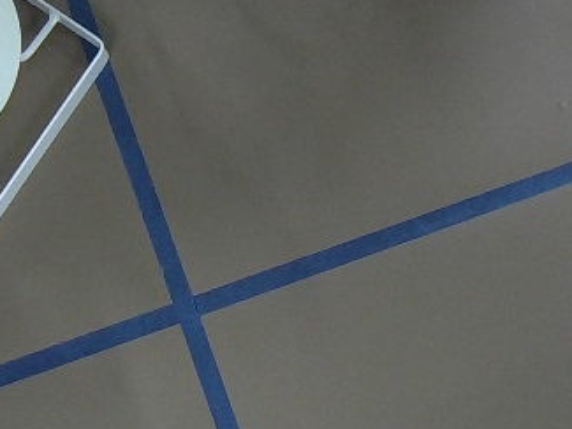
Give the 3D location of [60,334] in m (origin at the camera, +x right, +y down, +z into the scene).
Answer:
(-0.105, 0.056, 0.379)

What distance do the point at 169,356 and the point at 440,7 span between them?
0.215m

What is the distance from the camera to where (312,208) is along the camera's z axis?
393mm

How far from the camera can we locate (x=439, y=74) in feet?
1.329

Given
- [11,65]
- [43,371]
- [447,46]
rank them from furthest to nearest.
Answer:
[447,46], [43,371], [11,65]

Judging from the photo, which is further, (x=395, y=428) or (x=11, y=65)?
(x=395, y=428)

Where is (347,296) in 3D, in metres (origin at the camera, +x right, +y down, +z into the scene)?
(0.029, 0.039, 0.388)

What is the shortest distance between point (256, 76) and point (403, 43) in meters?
0.075

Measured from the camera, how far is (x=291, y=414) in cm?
37.9

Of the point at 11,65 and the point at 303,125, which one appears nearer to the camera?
the point at 11,65

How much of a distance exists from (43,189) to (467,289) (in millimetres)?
207

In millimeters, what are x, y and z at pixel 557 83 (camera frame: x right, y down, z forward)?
(134, -65, 407)

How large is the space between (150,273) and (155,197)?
0.036 metres

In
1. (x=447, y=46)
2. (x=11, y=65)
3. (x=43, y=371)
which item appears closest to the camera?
(x=11, y=65)

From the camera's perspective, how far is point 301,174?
0.395m

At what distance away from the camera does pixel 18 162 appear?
38.8 cm

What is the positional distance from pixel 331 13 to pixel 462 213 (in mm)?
117

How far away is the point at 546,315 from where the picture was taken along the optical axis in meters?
0.391

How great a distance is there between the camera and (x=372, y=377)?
1.258 ft

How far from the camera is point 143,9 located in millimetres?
402

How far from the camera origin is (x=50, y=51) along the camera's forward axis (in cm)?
39.6

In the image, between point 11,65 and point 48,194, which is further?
point 48,194

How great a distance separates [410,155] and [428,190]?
1.9 cm
